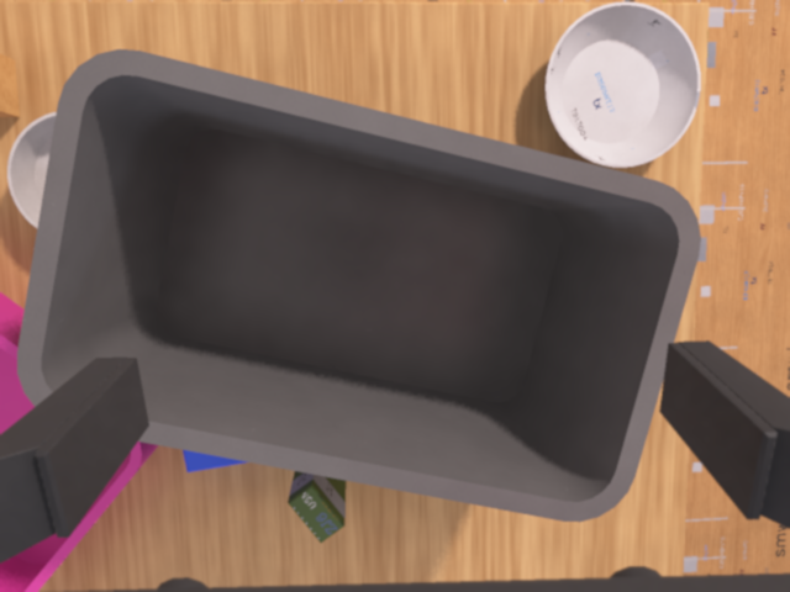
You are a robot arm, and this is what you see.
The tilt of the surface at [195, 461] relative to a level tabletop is 0°.
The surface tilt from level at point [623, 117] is 0°.
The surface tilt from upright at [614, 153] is 43°.
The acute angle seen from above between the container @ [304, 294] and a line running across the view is 13°.
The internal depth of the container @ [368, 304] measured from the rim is 0.13 m.
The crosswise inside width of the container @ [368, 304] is 0.12 m.
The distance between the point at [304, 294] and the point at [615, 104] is 0.21 m.
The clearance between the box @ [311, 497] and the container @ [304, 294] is 0.04 m.
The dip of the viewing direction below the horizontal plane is 81°.
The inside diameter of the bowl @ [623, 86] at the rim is 0.09 m.
